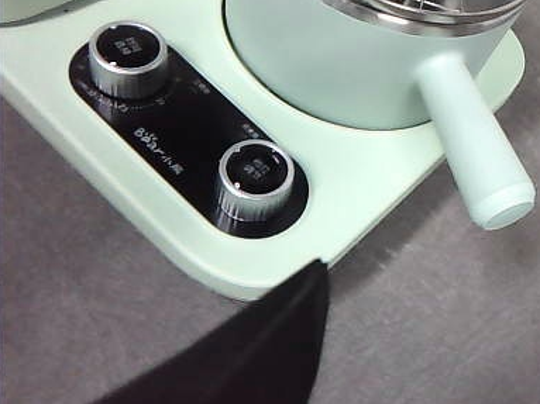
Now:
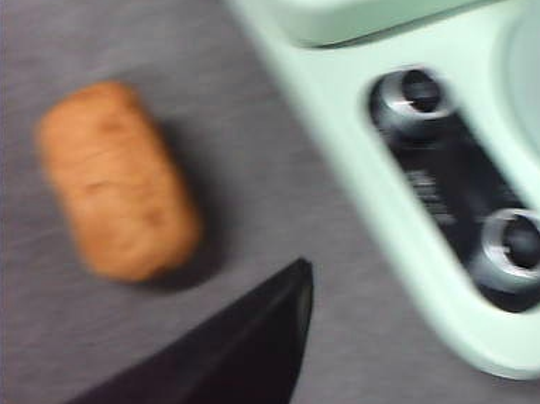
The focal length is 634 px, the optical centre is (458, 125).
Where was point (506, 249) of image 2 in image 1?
[245, 180]
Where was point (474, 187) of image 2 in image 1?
[205, 132]
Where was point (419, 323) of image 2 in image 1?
[187, 277]
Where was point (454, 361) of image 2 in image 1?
[231, 303]
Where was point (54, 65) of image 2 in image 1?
out of view
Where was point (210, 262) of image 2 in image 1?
out of view
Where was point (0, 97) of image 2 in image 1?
out of view
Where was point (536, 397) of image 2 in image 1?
hidden
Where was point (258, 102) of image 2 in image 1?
out of view
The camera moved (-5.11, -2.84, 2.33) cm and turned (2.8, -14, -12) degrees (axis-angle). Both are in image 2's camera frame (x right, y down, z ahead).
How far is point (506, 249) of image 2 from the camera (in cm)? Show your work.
Match in image 1: (245, 180)
Lens distortion: small
With the camera's turn undone = (245, 180) rotated by (-2.8, 14, 12) degrees = (396, 180)
Disparity in x = 396 − 506 = -110 px
Pixels from centre = 396 − 458 = -62 px
Depth = (focal length × move right − pixels from centre × move ahead) ÷ disparity = (634 × (-5.11) − (-62) × 2.33) ÷ (-110) = (-3239.74 − (-144.46)) ÷ (-110) = -3095.28 ÷ (-110) = 28.1 cm
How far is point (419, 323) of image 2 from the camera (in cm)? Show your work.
Match in image 1: (187, 277)
Lens distortion: small
With the camera's turn undone = (187, 277) rotated by (-2.8, 14, 12) degrees = (327, 257)
Disparity in x = 327 − 419 = -92 px
Pixels from centre = 327 − 458 = -131 px
Depth = (focal length × move right − pixels from centre × move ahead) ÷ disparity = (634 × (-5.11) − (-131) × 2.33) ÷ (-92) = (-3239.74 − (-305.23)) ÷ (-92) = -2934.51 ÷ (-92) = 31.9 cm
